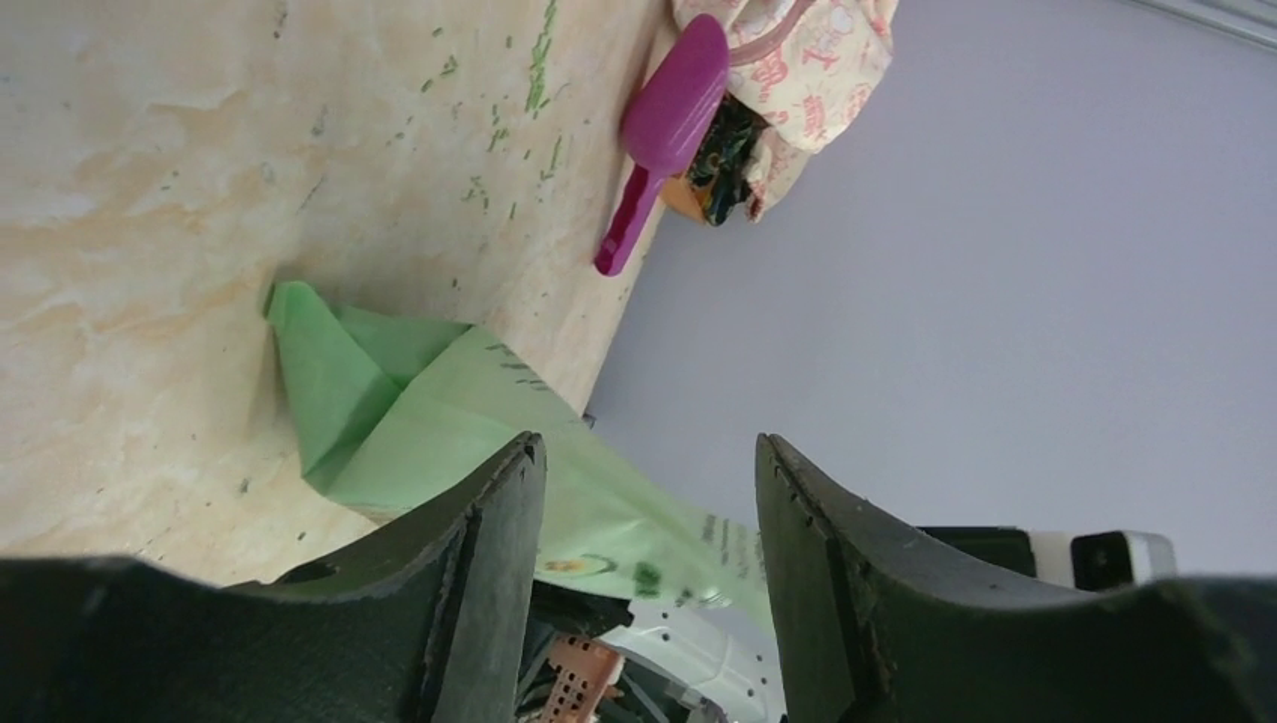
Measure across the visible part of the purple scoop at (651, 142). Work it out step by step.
Physical size ≈ 5.6 cm
Edge pixels: (623, 128), (690, 162)
Size in the image = √((690 − 623)² + (162 − 128)²) = 75 px
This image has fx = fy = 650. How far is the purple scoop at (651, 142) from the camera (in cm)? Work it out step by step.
Distance = focal length × physical size ÷ size in the image = 650 × 5.6 ÷ 75 = 48.5 cm
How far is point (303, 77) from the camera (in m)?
0.20
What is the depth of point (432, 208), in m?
0.30
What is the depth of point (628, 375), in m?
0.93
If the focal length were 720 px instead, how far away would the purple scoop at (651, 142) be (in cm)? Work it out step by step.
Distance = focal length × physical size ÷ size in the image = 720 × 5.6 ÷ 75 = 53.8 cm
